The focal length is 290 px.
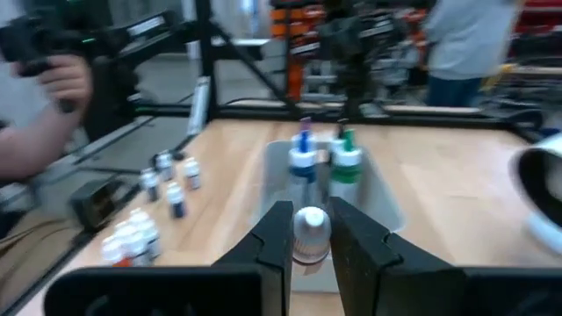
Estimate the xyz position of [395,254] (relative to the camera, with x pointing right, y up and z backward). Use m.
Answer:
(0.025, -0.022, -0.063)

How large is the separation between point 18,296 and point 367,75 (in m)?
0.673

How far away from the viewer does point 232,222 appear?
36.9 cm

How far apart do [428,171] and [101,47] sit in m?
0.759

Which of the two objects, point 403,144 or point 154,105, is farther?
point 154,105

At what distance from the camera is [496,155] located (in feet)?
1.786

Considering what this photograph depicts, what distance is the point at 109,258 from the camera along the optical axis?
275mm

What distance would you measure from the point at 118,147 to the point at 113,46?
2.020 m

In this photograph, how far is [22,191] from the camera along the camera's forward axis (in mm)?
630

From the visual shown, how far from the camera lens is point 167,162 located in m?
0.451

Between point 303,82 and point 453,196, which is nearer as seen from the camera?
point 453,196

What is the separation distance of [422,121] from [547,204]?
397mm

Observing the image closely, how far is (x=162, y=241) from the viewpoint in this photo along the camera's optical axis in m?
0.338

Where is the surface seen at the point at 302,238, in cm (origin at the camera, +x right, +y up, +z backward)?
(0.7, -2.7, -9.8)

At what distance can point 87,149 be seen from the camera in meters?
2.378

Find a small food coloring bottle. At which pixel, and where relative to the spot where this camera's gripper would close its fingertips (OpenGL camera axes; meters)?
(309,236), offset (-0.001, -0.008, 0.012)

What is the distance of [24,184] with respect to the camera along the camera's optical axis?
24.88 inches

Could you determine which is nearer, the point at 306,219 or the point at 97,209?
the point at 306,219
